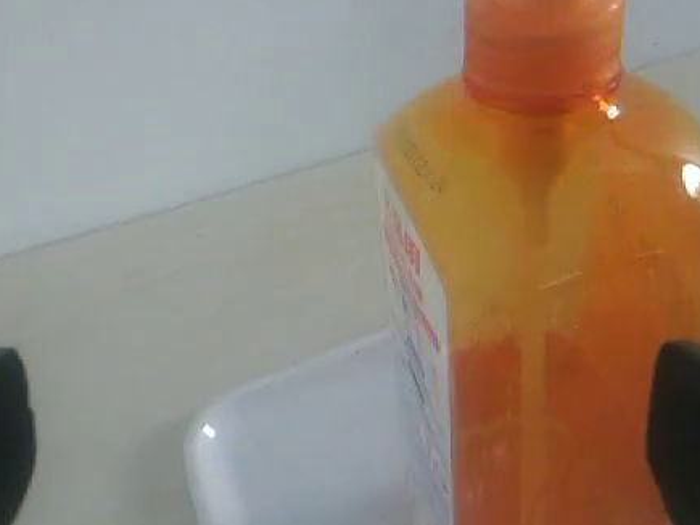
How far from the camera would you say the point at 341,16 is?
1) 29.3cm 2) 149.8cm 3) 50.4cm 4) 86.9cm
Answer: 3
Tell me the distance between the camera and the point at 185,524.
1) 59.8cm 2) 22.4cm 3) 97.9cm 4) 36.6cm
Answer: 4
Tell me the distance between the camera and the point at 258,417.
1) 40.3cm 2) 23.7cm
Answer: 1
